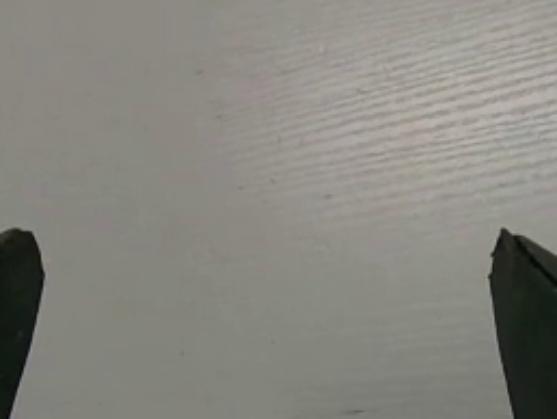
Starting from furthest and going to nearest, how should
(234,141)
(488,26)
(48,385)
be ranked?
(48,385) → (234,141) → (488,26)

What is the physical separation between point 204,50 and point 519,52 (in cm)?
12.9

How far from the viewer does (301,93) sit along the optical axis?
33.3 centimetres

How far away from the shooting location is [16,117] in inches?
15.28

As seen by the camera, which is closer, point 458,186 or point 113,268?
point 458,186

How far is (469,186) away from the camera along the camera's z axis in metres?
0.30

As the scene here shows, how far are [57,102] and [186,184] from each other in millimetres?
77

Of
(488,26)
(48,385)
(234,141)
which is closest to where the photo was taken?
(488,26)

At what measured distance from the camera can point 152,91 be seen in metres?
0.36

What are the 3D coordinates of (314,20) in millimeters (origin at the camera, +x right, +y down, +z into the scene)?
(14, -75, 333)

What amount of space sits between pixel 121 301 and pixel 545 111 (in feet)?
0.61

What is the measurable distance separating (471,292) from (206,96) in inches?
5.26

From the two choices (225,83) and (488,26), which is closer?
(488,26)

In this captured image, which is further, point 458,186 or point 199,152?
point 199,152

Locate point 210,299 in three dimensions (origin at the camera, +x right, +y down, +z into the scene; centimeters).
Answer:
(-2.7, 3.6, 34.4)

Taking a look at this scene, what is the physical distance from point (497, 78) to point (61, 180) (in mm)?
193

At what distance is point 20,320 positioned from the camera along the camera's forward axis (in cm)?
14.2

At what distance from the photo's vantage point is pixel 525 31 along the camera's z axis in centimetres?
30.0

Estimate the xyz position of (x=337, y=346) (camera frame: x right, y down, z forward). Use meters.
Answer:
(0.023, 0.051, 0.322)

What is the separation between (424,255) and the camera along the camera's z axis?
31.0 cm

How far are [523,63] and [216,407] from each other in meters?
0.18

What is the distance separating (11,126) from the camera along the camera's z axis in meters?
0.39

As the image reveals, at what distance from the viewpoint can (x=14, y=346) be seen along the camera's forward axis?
139 mm
